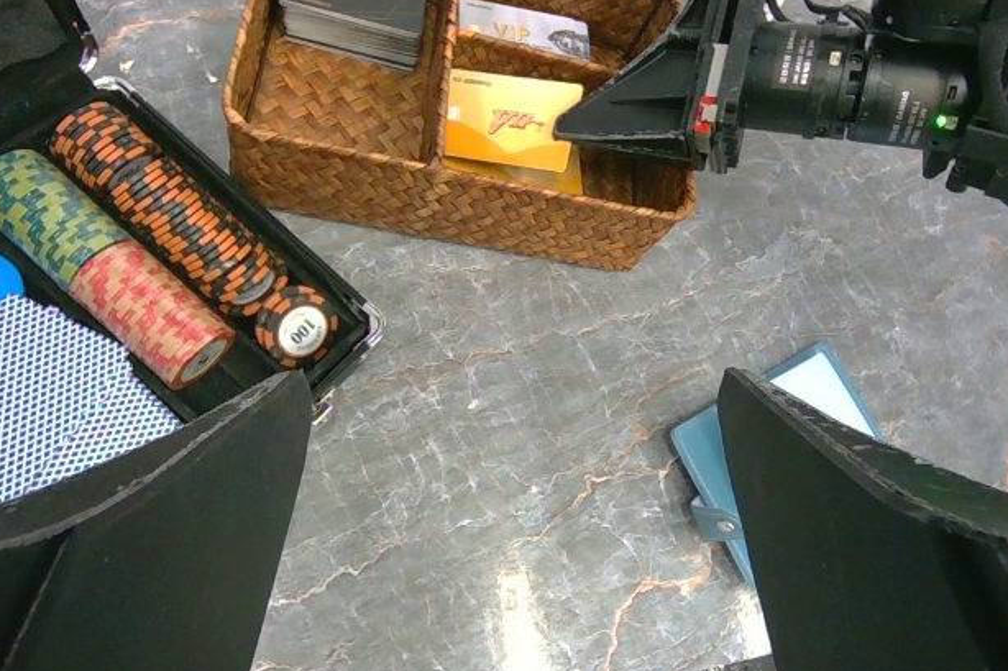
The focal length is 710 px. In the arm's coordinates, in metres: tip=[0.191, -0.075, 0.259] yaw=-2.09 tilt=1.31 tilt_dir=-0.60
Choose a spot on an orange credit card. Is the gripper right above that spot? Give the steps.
Orange credit card: at (504, 109)
Going straight down, the gripper lands at: (378, 527)
Error right in the picture ≈ 0.049 m
Error up in the picture ≈ 0.233 m
Picture right, in the arm's axes = (cos(yaw), sin(yaw)) = (cos(-2.09), sin(-2.09)) = (-0.496, -0.868)
Picture up, in the arm's axes = (-sin(yaw), cos(yaw)) = (0.868, -0.496)
Move = error right × picture right + error up × picture up = 0.049 × (-0.496, -0.868) + 0.233 × (0.868, -0.496) = (0.178, -0.158) m
New position = tip + move = (0.191, -0.075) + (0.178, -0.158) = (0.369, -0.233) m
Distance to move = √(0.178² + (-0.158)²) = 0.238 m
Lined up (within 0.02 m)? 0.238 ≥ 0.02, so no
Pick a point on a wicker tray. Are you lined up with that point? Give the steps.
Wicker tray: at (335, 118)
Going straight down, the gripper lands at: (378, 527)
Error right in the picture ≈ -0.047 m
Error up in the picture ≈ 0.244 m
Picture right, in the arm's axes = (cos(yaw), sin(yaw)) = (cos(-2.09), sin(-2.09)) = (-0.496, -0.868)
Picture up, in the arm's axes = (-sin(yaw), cos(yaw)) = (0.868, -0.496)
Move = error right × picture right + error up × picture up = -0.047 × (-0.496, -0.868) + 0.244 × (0.868, -0.496) = (0.235, -0.080) m
New position = tip + move = (0.191, -0.075) + (0.235, -0.080) = (0.426, -0.155) m
Distance to move = √(0.235² + (-0.080)²) = 0.248 m
Lined up (within 0.02 m)? 0.248 ≥ 0.02, so no
